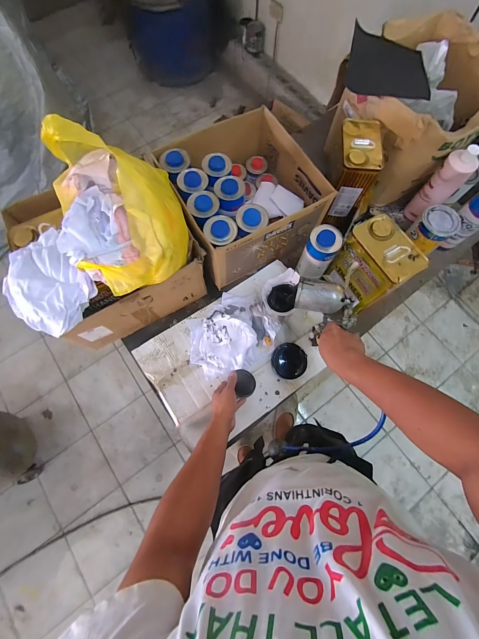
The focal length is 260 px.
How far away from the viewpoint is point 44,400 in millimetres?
1302

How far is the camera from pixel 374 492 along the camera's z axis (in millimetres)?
387

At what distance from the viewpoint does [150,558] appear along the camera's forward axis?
1.104ft

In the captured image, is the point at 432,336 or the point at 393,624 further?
the point at 432,336

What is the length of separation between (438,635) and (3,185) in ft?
6.93

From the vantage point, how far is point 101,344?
2.362 ft

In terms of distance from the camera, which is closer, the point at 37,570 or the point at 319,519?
the point at 319,519

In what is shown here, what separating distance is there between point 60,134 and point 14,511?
5.064ft

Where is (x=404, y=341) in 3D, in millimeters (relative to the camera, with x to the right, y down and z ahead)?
(934, 126, 1496)

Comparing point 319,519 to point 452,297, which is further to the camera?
point 452,297

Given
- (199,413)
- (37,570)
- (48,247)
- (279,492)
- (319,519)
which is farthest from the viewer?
(37,570)

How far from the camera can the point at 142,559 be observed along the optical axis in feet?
1.10

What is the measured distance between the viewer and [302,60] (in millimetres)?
1644

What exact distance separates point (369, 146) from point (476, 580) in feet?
2.79

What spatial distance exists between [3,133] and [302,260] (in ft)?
5.33

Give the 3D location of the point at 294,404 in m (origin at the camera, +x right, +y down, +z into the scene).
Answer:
(0.270, 0.420, 1.299)

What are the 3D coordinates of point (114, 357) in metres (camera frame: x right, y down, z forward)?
(-0.664, 0.202, 1.404)

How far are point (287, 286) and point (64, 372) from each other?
132.2 centimetres

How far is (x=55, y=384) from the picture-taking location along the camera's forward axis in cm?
138.2

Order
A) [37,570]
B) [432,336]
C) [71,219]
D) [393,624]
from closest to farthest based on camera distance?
[393,624] < [71,219] < [37,570] < [432,336]

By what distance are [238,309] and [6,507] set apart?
1.40 metres

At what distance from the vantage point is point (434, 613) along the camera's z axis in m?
0.18

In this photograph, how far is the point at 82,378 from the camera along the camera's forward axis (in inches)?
53.37
